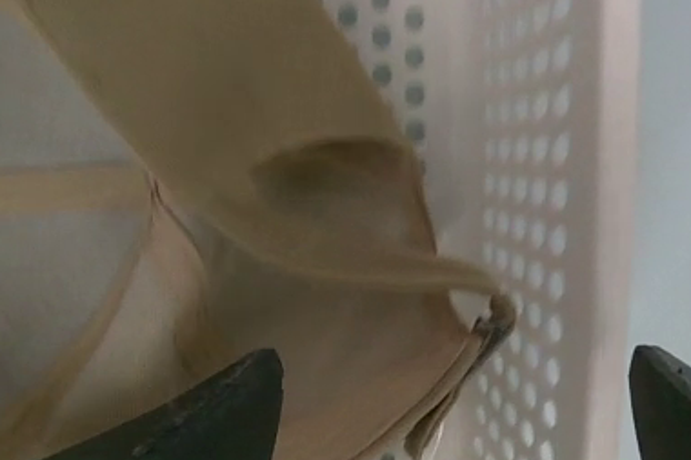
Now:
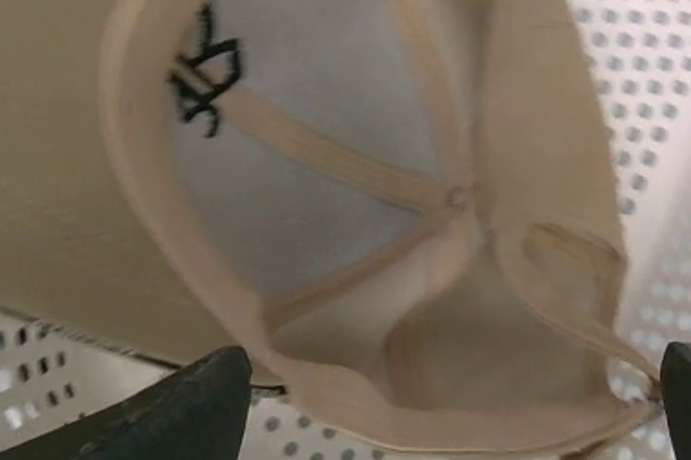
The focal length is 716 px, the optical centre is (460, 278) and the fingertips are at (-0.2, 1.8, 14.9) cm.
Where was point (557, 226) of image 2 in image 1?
[287, 153]
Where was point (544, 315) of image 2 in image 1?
[328, 275]
